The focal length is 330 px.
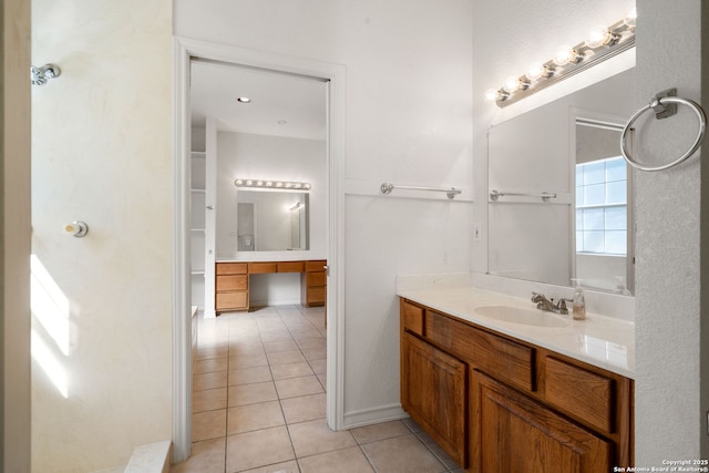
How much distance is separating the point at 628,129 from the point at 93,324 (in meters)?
2.19

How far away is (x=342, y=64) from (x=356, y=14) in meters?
0.33

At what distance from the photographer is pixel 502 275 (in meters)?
2.08

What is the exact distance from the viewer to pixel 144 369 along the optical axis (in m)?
1.69

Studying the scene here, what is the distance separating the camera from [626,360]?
3.13ft

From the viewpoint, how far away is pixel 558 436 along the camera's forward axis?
1.10m

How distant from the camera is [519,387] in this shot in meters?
1.26

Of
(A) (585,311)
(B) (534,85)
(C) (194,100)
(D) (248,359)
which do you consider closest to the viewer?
(A) (585,311)

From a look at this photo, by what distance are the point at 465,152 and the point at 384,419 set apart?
1850 millimetres

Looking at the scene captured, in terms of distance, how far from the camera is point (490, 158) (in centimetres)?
219

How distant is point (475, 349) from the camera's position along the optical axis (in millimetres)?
1473

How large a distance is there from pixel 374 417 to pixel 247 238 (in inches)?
150

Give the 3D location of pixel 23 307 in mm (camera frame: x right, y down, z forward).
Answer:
(-341, 73, 343)

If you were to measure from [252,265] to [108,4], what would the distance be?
142 inches

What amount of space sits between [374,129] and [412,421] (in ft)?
6.12

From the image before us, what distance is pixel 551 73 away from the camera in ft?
5.80

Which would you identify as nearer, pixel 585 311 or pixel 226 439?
pixel 585 311

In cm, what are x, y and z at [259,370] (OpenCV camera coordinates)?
(-82, 117, 290)

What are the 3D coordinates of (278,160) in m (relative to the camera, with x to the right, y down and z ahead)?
(-1.24, -1.25, 5.44)

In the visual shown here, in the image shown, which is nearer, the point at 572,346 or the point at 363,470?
the point at 572,346

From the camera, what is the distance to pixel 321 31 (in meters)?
1.98

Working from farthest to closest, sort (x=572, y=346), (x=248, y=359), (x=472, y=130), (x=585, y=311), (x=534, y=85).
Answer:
(x=248, y=359)
(x=472, y=130)
(x=534, y=85)
(x=585, y=311)
(x=572, y=346)

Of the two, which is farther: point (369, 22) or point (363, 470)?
point (369, 22)
